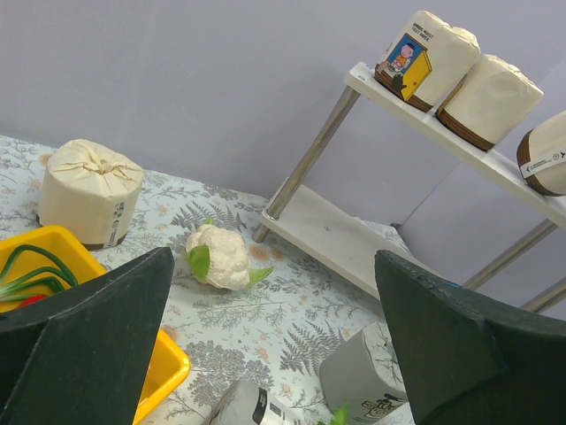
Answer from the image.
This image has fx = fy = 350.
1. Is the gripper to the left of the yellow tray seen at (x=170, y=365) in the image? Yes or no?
No
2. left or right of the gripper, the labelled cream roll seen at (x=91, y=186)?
left
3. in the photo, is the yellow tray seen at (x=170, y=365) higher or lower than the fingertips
Lower
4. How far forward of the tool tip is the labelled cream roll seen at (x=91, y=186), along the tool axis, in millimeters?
218
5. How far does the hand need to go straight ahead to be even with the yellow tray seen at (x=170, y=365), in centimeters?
3.3
